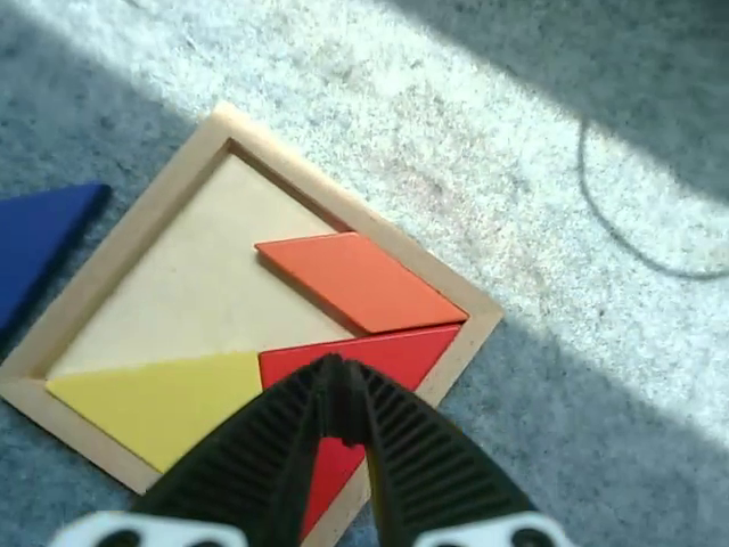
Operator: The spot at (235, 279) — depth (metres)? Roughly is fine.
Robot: 0.18 metres
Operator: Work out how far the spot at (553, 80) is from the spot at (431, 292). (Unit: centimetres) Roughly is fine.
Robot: 9 centimetres
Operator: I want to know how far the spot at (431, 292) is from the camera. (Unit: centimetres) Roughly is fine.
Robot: 17 centimetres
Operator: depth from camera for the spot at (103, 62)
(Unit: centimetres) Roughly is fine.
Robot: 18 centimetres
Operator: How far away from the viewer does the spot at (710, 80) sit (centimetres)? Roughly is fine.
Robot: 20 centimetres
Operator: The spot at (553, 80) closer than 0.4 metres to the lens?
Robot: yes
